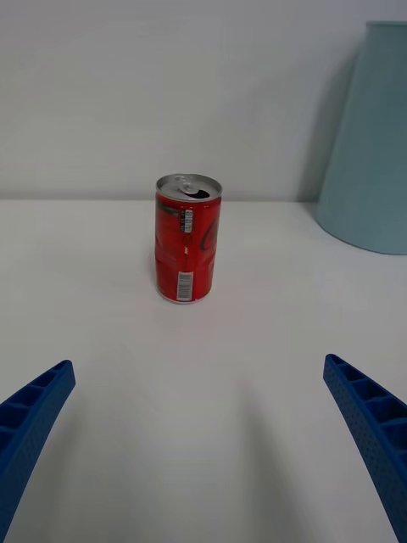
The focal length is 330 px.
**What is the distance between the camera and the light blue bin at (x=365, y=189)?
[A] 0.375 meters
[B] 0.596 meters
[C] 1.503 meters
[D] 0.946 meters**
A

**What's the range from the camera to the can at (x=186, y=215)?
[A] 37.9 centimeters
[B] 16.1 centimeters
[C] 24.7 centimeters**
C

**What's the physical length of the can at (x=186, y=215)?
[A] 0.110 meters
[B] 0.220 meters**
A

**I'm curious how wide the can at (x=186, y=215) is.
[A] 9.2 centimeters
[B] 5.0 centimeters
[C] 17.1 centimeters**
B

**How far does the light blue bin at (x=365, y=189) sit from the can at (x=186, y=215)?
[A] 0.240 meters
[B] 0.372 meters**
A

